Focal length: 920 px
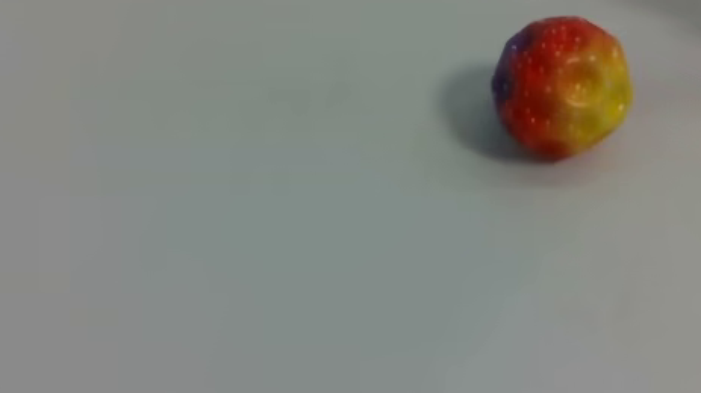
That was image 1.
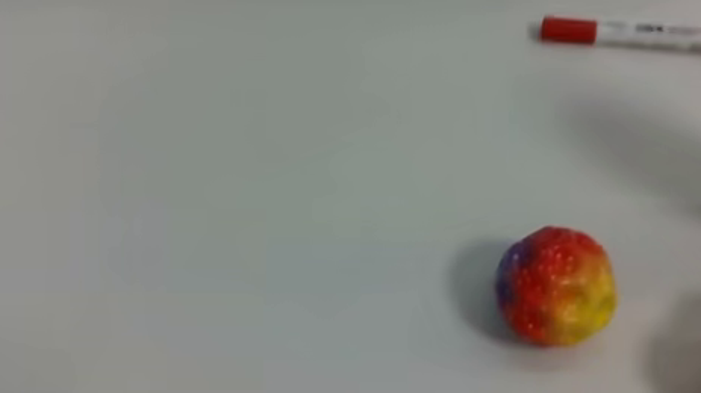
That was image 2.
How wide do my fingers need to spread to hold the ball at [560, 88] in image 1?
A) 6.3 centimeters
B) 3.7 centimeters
A)
